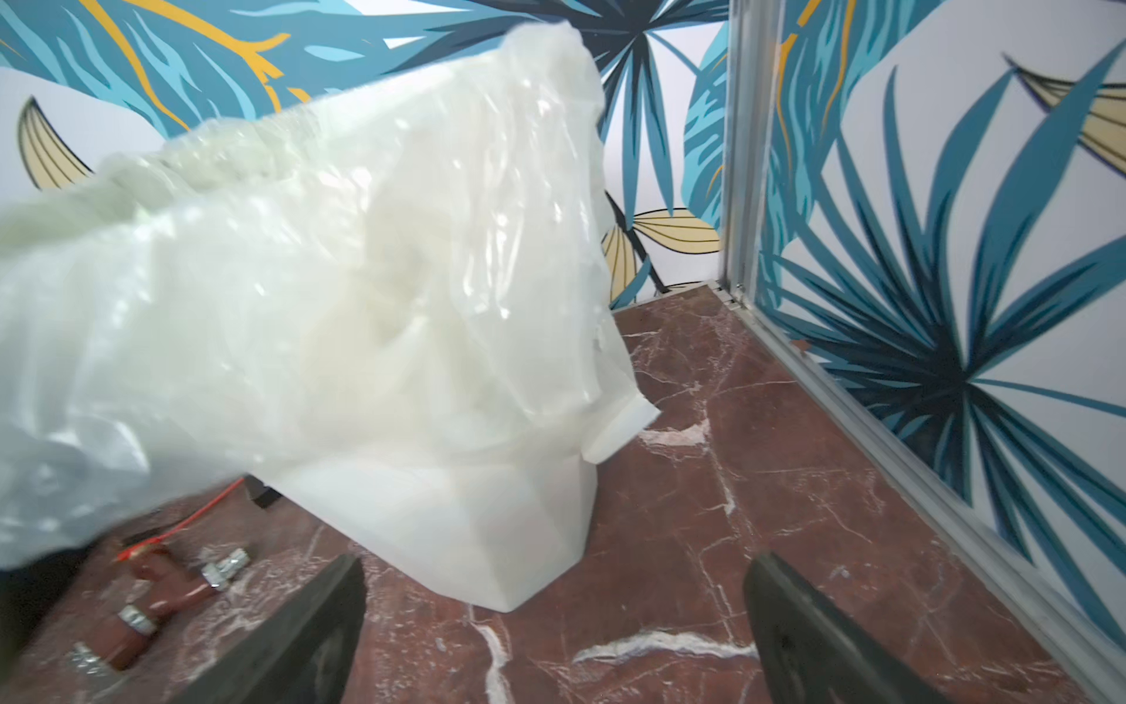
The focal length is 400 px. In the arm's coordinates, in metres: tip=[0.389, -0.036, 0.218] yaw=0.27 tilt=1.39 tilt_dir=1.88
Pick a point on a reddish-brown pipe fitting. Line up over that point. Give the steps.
Reddish-brown pipe fitting: at (119, 639)
Where the gripper would land: below the picture
Error right in the picture ~ -0.382 m
Error up in the picture ~ 0.067 m
Picture right, in the arm's axes = (cos(yaw), sin(yaw)) = (cos(0.27), sin(0.27)) = (0.964, 0.267)
Picture up, in the arm's axes = (-sin(yaw), cos(yaw)) = (-0.267, 0.964)
Move = error right * picture right + error up * picture up = -0.382 * (0.964, 0.267) + 0.067 * (-0.267, 0.964) = (-0.386, -0.037) m
New position = tip + move = (0.389, -0.036) + (-0.386, -0.037) = (0.003, -0.073) m
Length of the move = sqrt((-0.386)**2 + (-0.037)**2) = 0.388 m
Lined up before moving (within 0.02 m)? 0.388 >= 0.02, so no
